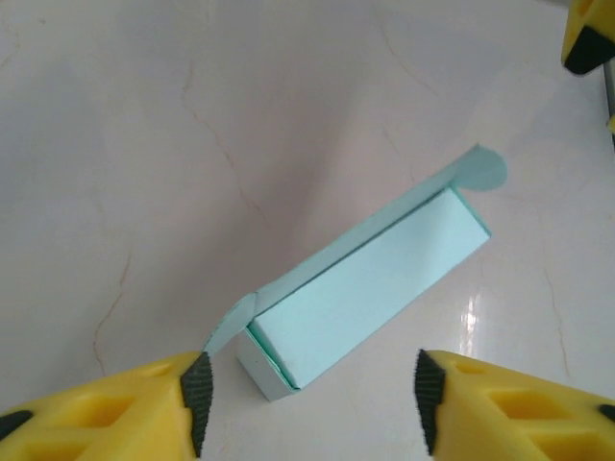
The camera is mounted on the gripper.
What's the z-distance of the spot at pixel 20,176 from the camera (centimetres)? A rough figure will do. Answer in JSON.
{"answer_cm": 31}

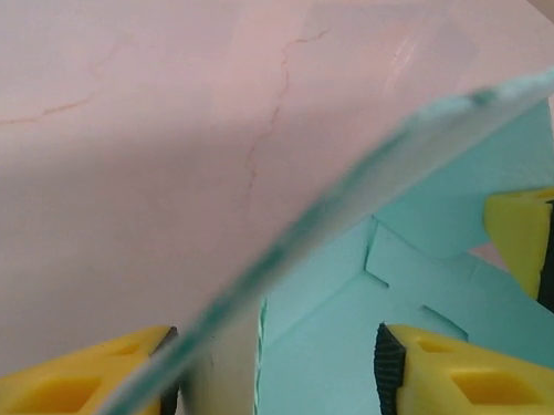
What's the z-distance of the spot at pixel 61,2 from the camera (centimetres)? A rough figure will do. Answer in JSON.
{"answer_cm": 29}

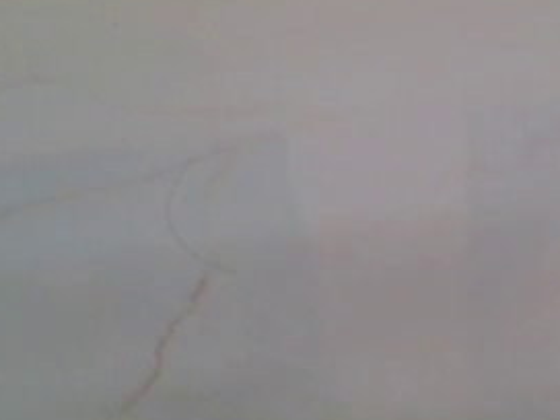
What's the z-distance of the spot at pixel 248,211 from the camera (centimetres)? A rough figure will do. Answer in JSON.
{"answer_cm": 31}

